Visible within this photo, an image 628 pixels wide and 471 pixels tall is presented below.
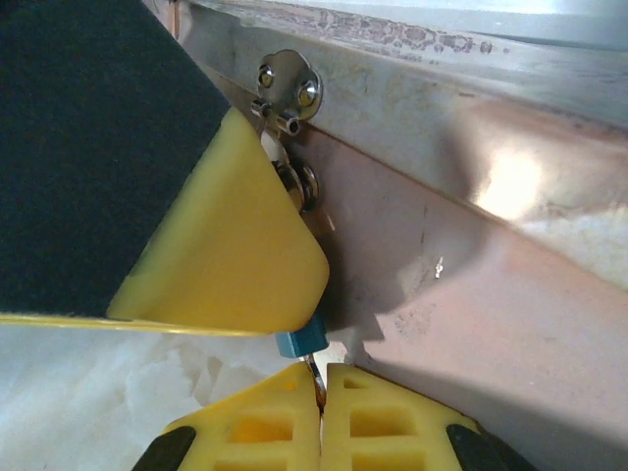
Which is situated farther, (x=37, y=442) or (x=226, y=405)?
(x=37, y=442)

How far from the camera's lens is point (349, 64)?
2.82 inches

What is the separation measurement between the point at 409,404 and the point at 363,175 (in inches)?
1.71

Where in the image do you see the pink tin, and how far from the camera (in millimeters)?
[471, 275], 60 millimeters

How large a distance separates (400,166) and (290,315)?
34 millimetres

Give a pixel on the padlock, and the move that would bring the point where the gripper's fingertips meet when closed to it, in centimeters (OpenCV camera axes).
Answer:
(299, 340), offset (-0.4, -1.4, -1.1)

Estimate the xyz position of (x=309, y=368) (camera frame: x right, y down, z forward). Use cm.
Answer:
(-0.1, 2.9, 8.6)

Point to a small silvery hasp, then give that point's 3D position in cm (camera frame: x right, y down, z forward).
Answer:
(285,86), at (-0.6, -3.3, 8.3)

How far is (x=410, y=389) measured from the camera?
75 mm

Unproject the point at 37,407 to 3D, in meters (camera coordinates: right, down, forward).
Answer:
(-0.136, 0.083, 0.187)

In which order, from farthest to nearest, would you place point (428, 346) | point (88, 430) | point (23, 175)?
1. point (88, 430)
2. point (428, 346)
3. point (23, 175)

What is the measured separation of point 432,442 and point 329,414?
1.7cm

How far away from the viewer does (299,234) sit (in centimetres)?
6.9

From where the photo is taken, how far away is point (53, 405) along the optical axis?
0.613ft

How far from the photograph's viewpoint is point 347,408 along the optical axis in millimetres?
70

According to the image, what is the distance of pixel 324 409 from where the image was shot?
7.2 centimetres

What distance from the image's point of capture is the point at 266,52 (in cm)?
8.8

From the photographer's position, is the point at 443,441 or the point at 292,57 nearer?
the point at 443,441

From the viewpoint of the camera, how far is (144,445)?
0.543 feet

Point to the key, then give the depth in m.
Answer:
[314,371], 0.086 m
